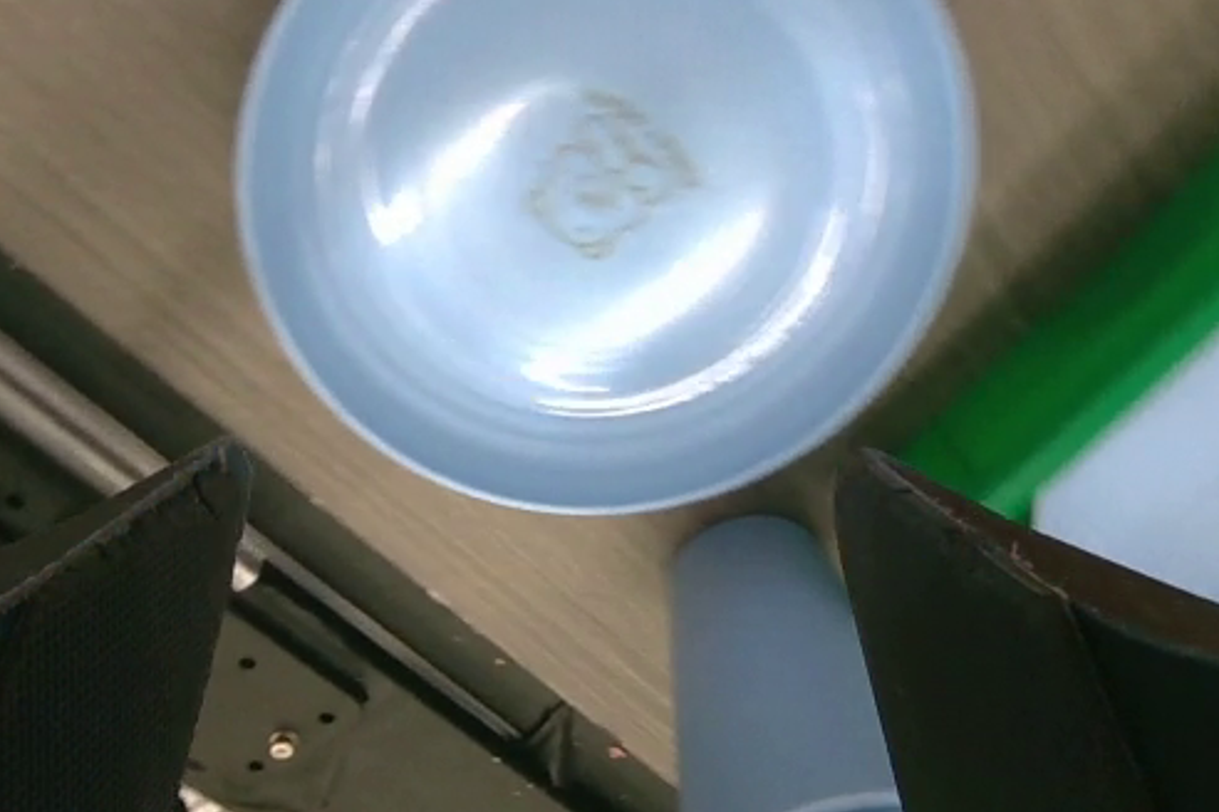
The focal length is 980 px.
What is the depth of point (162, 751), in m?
0.116
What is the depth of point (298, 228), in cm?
29.0
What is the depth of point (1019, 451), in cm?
28.4
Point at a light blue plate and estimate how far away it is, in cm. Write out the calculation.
Position in the image: (610, 142)
Endpoints: (239, 162), (974, 162)
Size in pixels = 974 - 239 = 735 px
Actual size ≈ 19.9 cm
Depth = focal length · actual size / size in pixels = 980 · 19.9 / 735 = 26.5 cm
